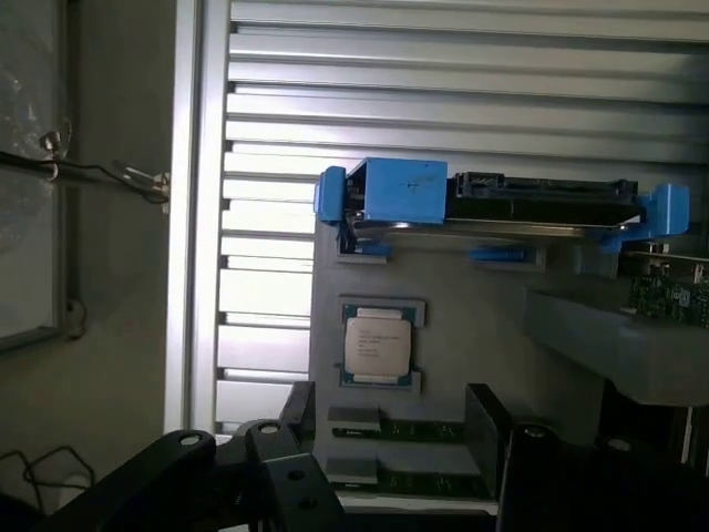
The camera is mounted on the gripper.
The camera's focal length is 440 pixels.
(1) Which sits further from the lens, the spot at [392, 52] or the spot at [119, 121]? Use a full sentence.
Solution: Looking at the spot at [119, 121] and the spot at [392, 52], the one further back is the spot at [119, 121].
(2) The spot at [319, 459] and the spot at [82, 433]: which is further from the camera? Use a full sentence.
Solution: Comparing how far the spot at [319, 459] and the spot at [82, 433] are from the camera, the farther is the spot at [82, 433].
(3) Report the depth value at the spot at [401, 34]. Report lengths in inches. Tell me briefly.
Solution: The depth of the spot at [401, 34] is 11.5 inches.
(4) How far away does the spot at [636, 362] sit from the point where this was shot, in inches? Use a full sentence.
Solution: In this image, the depth of the spot at [636, 362] is roughly 6.3 inches.
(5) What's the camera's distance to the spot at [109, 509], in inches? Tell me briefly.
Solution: The depth of the spot at [109, 509] is 2.9 inches.
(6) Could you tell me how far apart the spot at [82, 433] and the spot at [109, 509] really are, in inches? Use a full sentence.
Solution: The 3D distance between the spot at [82, 433] and the spot at [109, 509] comes to 53.0 inches.
